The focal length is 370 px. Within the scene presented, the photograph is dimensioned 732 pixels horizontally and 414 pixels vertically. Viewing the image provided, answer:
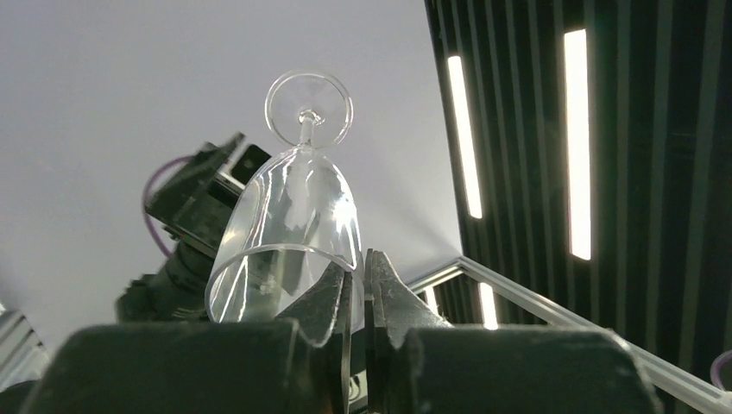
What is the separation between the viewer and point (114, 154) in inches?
26.37

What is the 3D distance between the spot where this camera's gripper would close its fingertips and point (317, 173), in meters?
0.039

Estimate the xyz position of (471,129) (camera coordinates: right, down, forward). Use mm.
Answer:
(751, -587, 2678)

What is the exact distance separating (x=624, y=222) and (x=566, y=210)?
0.347 metres

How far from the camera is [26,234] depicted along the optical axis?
64.5 cm

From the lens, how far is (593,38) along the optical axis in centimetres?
167.4

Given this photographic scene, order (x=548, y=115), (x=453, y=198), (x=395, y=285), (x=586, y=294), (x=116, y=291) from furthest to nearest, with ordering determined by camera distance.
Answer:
(x=586, y=294), (x=548, y=115), (x=453, y=198), (x=116, y=291), (x=395, y=285)

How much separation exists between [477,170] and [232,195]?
8.694ft

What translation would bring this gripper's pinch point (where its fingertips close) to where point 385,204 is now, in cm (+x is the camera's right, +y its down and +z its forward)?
(4.5, -3.4, 76.1)

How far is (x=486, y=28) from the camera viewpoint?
2222 mm

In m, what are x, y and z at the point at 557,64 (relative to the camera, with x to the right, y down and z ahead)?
(0.969, -0.752, 1.884)

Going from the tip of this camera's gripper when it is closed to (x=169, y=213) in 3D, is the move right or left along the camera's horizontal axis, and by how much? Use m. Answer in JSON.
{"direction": "left", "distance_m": 0.132}

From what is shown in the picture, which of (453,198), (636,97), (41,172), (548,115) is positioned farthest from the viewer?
(548,115)

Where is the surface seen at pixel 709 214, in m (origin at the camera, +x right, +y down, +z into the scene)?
(1.439, 0.014, 1.544)

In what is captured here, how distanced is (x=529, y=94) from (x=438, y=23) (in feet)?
3.051

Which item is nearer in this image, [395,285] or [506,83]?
[395,285]

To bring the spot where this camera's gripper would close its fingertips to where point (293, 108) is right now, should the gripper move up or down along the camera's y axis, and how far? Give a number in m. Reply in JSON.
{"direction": "up", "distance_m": 0.076}

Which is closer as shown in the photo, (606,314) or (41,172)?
(41,172)

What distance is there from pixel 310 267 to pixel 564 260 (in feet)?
8.030

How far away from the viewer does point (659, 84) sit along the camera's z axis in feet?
4.928

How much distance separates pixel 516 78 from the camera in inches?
83.10

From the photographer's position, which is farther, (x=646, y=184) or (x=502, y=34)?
(x=502, y=34)

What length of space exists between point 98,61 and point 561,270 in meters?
2.448

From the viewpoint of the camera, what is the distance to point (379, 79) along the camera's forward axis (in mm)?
828

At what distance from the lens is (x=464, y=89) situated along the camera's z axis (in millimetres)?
2593

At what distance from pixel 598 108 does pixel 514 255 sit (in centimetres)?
124.7

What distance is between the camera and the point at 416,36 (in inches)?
32.97
